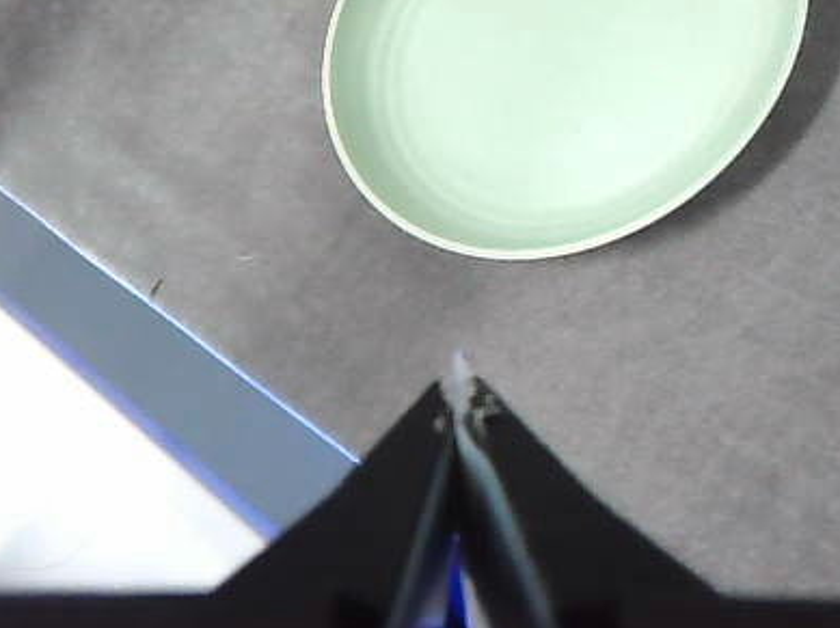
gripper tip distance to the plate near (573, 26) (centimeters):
29
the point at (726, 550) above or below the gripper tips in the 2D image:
below
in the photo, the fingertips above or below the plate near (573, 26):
below
